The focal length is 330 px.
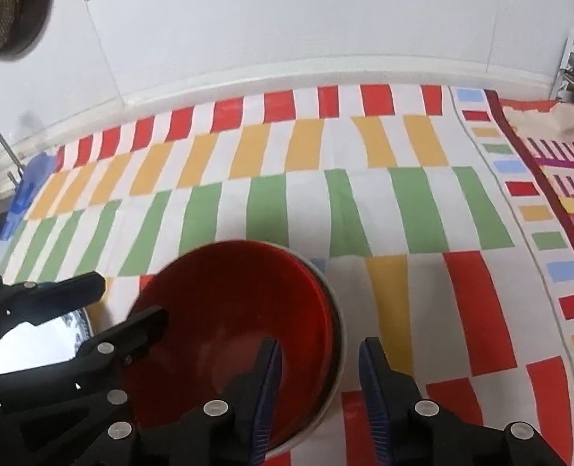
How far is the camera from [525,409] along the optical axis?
14.9 cm

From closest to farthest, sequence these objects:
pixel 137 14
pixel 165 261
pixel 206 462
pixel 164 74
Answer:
pixel 206 462, pixel 165 261, pixel 137 14, pixel 164 74

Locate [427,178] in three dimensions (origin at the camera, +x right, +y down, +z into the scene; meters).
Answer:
(0.136, -0.055, 0.294)

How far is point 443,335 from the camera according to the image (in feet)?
0.645

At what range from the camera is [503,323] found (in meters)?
0.192

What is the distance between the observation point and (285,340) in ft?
0.561

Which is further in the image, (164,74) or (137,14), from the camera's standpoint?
(164,74)

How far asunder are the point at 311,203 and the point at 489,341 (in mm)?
188

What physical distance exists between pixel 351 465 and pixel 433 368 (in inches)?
3.24

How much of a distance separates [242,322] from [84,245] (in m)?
0.240

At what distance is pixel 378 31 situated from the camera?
354 millimetres

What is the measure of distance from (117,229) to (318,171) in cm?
21.8

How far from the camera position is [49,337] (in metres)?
0.232

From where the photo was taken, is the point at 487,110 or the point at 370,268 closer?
the point at 370,268

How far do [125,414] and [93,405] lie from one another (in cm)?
1.1

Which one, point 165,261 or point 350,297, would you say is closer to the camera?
point 350,297

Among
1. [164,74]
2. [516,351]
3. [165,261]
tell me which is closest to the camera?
[516,351]

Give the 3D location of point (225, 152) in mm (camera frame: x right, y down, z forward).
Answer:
(-72, -93, 365)

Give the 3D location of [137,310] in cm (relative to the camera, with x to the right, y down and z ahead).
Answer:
(-8.1, 3.9, 15.8)

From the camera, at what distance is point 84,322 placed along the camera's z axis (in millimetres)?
220

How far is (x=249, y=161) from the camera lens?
347 mm

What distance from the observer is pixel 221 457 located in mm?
63

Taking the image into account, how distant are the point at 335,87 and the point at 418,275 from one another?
0.909 ft
